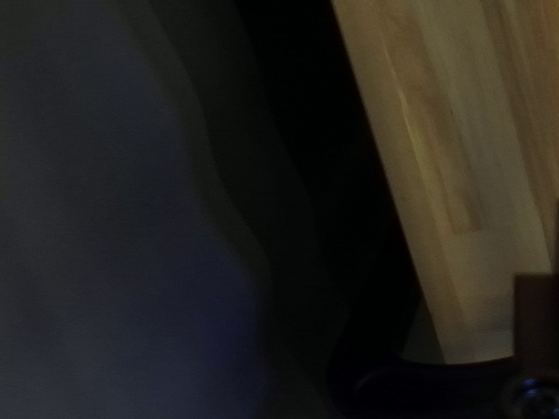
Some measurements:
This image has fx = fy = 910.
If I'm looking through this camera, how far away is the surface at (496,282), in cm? 37.7cm or so.
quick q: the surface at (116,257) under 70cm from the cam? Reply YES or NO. YES
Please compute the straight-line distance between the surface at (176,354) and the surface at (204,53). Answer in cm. Just about 14.7cm.
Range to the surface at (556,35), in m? The camera is 0.324m from the surface at (556,35).
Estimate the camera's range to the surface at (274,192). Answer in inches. Looks like 19.5in.
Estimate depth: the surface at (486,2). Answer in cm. I'd say 32.8cm.
